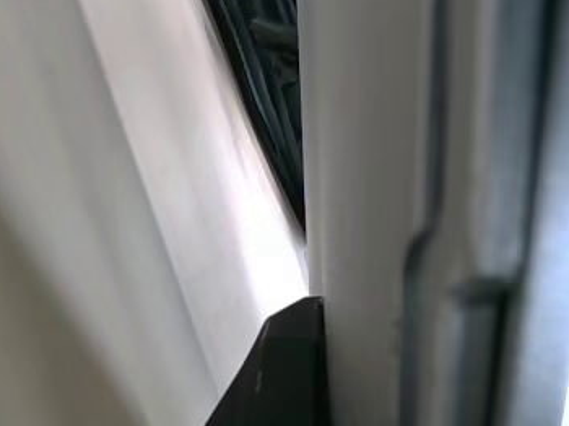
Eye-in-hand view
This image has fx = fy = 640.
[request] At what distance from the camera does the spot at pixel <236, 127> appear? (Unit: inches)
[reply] 13.3
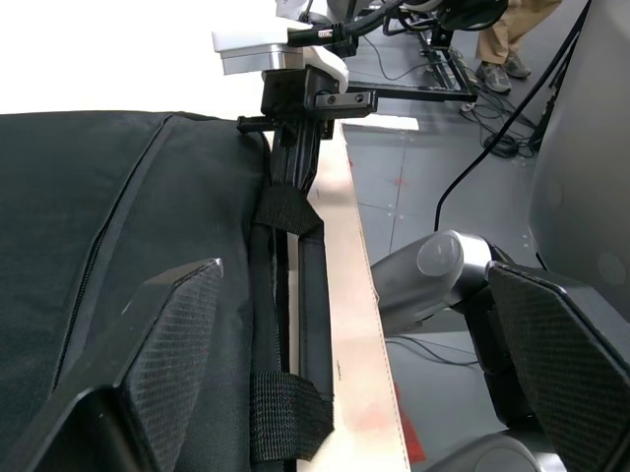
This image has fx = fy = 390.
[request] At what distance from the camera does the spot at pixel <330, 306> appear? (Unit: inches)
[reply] 9.4
